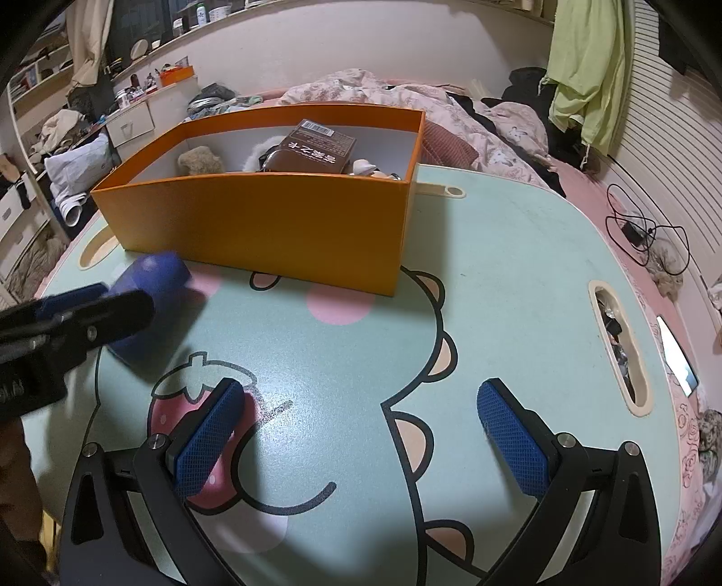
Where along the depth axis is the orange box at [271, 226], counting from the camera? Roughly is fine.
Roughly 123 millimetres from the viewpoint.

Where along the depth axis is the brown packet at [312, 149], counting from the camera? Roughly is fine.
Roughly 137 millimetres from the viewpoint.

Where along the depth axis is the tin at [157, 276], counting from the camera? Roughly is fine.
Roughly 114 millimetres from the viewpoint.

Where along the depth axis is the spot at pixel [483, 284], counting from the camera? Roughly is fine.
Roughly 148 millimetres from the viewpoint.

